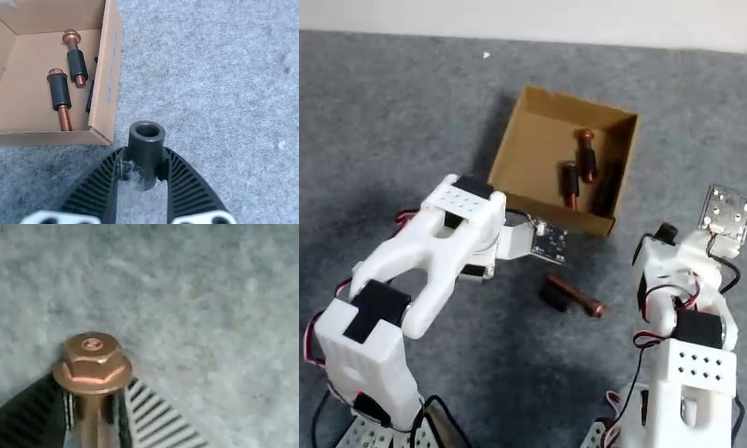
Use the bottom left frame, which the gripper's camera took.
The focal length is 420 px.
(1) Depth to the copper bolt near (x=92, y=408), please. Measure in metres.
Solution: 0.114 m
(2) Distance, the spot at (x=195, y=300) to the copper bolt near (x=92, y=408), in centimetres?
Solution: 4.0 cm
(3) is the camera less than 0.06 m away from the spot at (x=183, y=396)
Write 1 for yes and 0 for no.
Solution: 0
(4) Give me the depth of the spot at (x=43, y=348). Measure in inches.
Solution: 4.5 in
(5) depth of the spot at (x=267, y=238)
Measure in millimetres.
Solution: 108 mm
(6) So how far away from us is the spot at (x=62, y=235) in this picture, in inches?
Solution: 3.9 in
